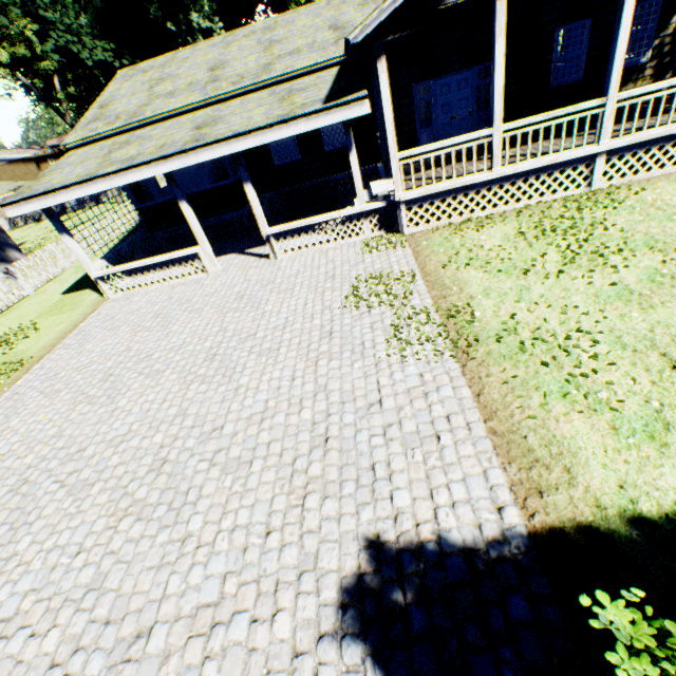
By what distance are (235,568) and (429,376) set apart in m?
3.45

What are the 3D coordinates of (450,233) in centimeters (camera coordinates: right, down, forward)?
(294, -272, 883)

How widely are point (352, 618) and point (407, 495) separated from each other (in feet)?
4.05

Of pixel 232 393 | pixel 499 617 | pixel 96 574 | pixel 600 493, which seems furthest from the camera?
pixel 232 393

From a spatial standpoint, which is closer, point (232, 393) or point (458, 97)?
point (232, 393)

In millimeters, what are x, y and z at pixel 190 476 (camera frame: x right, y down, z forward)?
(-2049, 1931, 4699)

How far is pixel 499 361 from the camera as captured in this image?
16.4 feet

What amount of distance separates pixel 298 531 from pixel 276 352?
3.50m

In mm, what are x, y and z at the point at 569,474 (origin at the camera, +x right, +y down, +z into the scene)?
(2417, 1426, 3523)

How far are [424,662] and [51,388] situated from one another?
8.82 m

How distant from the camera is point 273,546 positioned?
368 cm

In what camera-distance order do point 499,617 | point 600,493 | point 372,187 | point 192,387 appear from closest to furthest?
1. point 499,617
2. point 600,493
3. point 192,387
4. point 372,187

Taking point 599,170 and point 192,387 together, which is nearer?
point 192,387

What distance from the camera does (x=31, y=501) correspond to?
5066 millimetres

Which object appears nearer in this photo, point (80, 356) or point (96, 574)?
point (96, 574)

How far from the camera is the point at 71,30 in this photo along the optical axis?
26.2 m

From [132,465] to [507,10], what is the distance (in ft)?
47.8

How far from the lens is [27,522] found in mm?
4762

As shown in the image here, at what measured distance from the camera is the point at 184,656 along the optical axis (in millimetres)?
3094

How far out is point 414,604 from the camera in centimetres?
298

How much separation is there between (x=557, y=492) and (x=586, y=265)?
4834mm

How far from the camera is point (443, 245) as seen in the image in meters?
8.53

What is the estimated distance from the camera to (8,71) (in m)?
25.0
